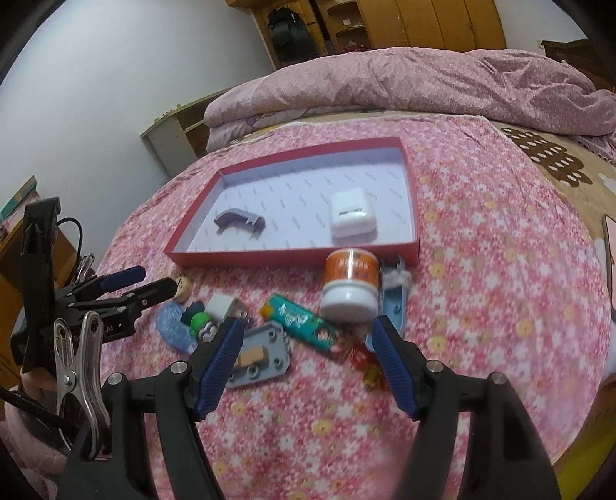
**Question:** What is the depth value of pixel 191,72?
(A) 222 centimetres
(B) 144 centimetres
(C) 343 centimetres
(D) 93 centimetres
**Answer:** (B) 144 centimetres

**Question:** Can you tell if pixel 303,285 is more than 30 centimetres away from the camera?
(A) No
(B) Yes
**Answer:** (A) No

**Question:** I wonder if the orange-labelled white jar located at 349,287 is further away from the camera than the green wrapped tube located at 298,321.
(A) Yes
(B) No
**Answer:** (B) No

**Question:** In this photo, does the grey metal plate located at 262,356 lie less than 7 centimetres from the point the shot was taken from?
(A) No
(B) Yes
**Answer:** (A) No

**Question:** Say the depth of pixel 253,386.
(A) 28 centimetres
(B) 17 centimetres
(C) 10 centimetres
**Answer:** (B) 17 centimetres

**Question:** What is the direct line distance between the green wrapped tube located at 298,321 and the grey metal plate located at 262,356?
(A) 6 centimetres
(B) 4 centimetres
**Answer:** (B) 4 centimetres

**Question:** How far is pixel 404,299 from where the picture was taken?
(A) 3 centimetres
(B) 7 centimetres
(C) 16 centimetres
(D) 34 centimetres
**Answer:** (C) 16 centimetres

